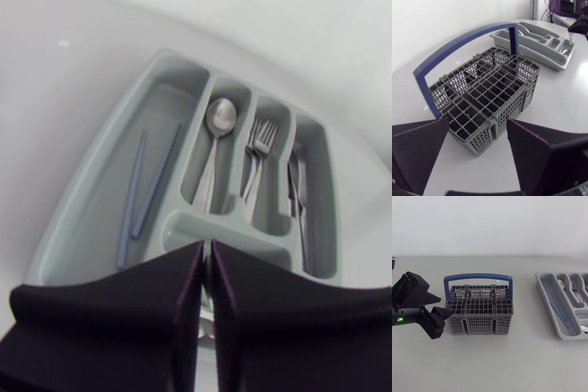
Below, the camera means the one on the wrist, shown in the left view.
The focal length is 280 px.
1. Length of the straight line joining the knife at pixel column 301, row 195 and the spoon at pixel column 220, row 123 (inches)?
5.8 in
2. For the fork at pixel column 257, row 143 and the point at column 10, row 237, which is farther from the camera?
The fork at pixel column 257, row 143
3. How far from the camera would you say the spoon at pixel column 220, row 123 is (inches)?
14.5 in
